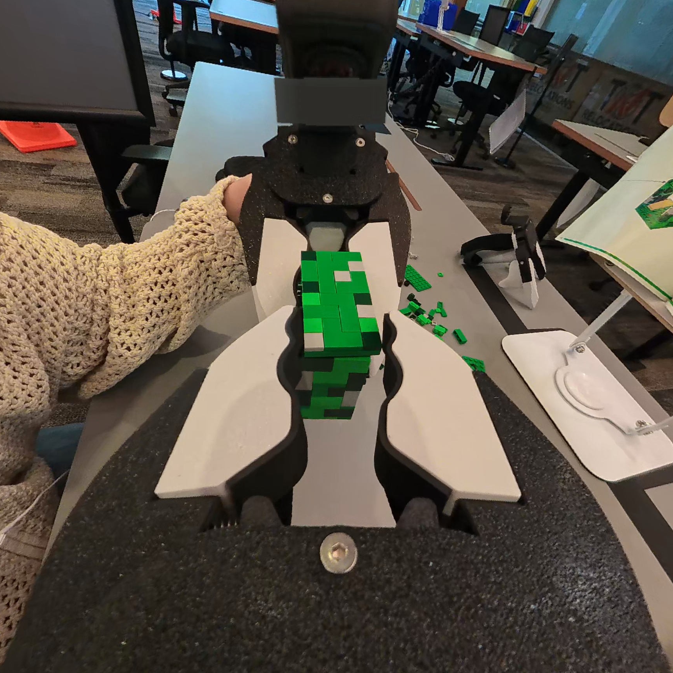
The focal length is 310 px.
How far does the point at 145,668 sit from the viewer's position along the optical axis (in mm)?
39

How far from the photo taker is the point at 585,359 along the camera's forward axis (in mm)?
498

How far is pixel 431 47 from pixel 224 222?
3.875m

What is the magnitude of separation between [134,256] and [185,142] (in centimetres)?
67.6

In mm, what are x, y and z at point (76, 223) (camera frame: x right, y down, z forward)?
(-1272, -555, 1559)

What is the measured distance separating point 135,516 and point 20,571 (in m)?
0.351

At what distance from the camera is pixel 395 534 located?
5.2 cm

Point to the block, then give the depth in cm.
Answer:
(338, 326), 13.5 cm

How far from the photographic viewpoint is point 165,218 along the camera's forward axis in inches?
22.62

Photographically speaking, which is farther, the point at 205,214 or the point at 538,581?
the point at 205,214

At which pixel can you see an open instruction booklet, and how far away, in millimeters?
[656, 221], 322 millimeters

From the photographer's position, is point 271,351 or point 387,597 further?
point 271,351

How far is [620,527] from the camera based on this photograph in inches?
13.44

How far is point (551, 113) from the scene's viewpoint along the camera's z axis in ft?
13.902

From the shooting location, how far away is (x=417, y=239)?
2.137ft

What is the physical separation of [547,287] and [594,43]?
524.4cm

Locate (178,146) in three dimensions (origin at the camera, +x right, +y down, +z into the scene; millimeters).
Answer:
(-388, -467, 775)

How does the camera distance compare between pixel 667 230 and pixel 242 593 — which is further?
pixel 667 230

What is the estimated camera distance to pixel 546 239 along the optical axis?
242.2cm
